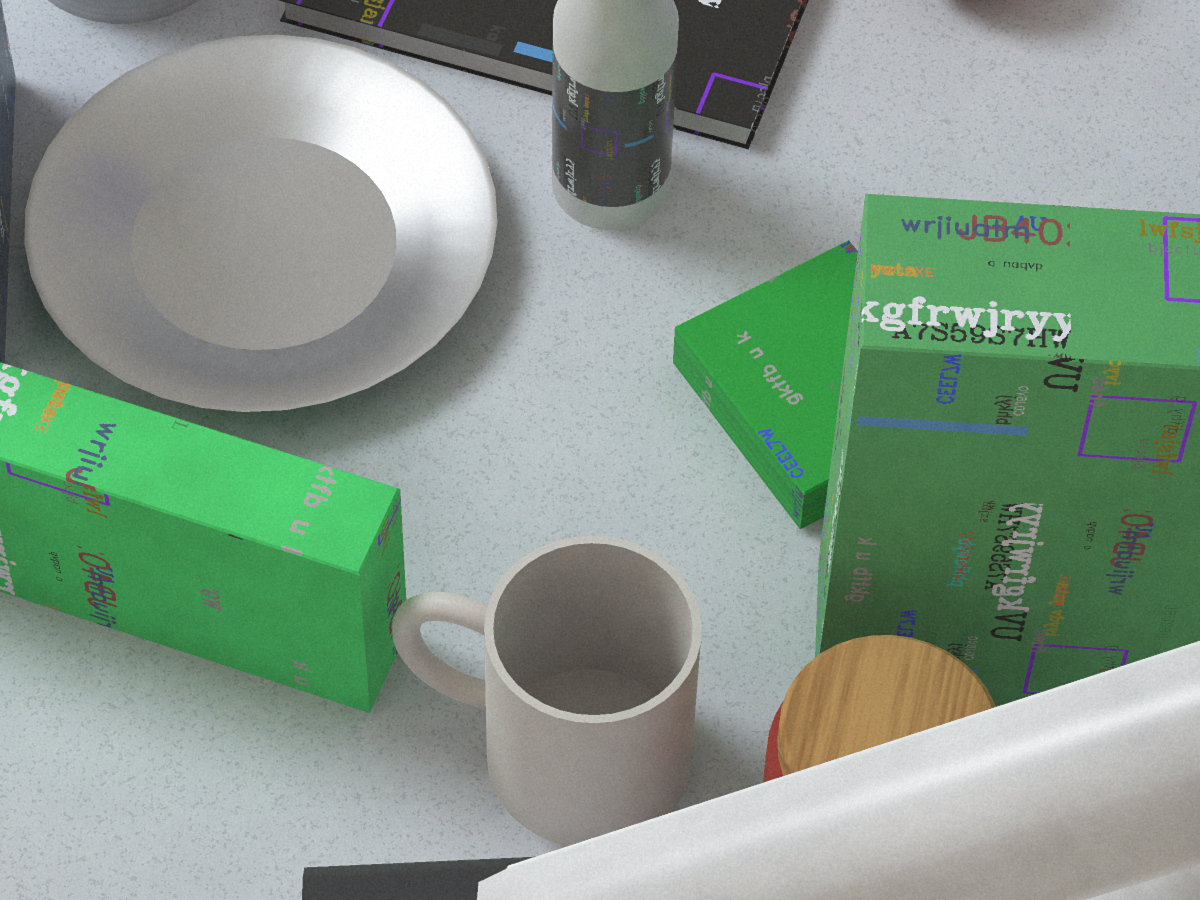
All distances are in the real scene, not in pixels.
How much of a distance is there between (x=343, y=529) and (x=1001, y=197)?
343mm

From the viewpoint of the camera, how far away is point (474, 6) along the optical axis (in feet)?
4.764

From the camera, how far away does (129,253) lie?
139.3 cm

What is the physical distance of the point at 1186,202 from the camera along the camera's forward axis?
142.1 cm

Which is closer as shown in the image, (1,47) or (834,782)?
(834,782)

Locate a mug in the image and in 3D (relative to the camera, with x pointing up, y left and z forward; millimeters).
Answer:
(576,659), at (-75, 8, 1288)

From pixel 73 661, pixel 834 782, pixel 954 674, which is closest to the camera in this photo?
pixel 834 782

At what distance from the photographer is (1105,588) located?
1.216 metres

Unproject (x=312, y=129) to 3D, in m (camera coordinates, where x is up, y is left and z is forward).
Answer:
(0.127, 0.114, 1.426)

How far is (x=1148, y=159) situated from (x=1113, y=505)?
296 millimetres

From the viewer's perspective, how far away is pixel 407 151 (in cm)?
141.4

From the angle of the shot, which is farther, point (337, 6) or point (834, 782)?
point (337, 6)

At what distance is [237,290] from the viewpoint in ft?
4.543

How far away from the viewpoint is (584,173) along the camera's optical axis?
1383mm

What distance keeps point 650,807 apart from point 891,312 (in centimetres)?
22.5

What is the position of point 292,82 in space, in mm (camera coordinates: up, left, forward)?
(146, 122, 1430)

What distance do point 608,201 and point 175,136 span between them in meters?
0.175

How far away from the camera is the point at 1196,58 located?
57.54 inches
